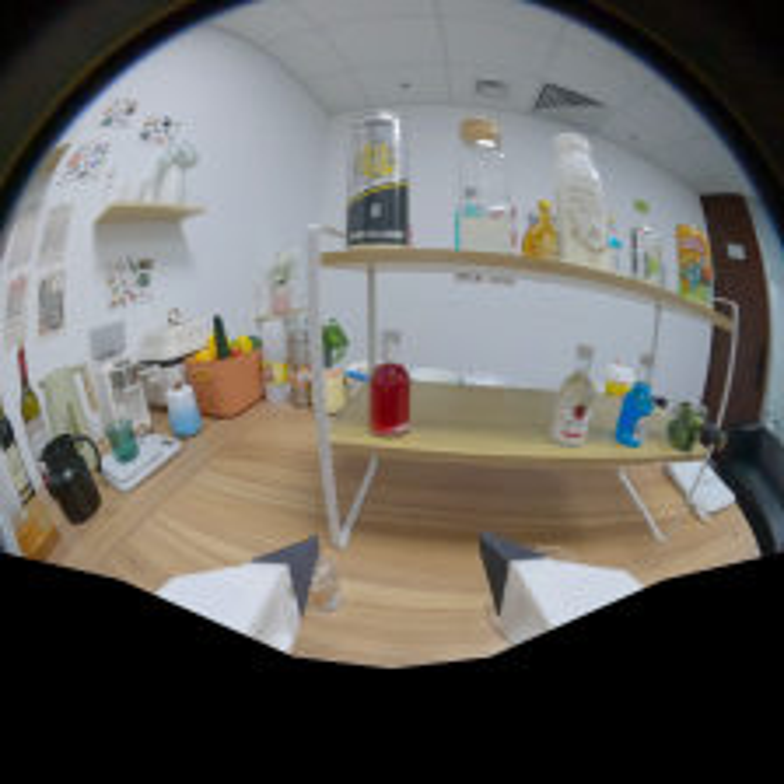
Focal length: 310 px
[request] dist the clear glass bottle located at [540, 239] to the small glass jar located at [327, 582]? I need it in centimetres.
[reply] About 43.5 cm
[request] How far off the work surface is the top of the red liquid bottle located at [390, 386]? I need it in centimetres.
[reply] About 24.8 cm
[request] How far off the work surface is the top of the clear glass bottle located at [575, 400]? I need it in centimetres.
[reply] About 23.2 cm
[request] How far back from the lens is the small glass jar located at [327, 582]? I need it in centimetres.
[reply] About 23.8 cm
